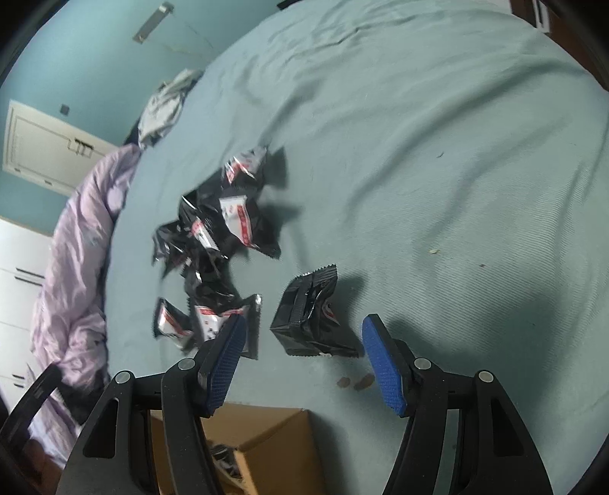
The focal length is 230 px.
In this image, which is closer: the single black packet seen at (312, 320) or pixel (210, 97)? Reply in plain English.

It looks like the single black packet seen at (312, 320) is nearer.

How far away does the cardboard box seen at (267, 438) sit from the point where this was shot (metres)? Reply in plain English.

0.107 m, roughly.

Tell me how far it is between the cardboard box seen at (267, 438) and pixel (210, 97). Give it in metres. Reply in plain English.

Around 0.570 m.

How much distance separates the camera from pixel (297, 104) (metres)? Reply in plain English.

About 0.222 m from the camera.

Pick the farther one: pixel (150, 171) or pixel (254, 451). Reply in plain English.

The more distant is pixel (150, 171).

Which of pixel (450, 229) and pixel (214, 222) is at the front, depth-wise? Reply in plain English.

It's pixel (450, 229).

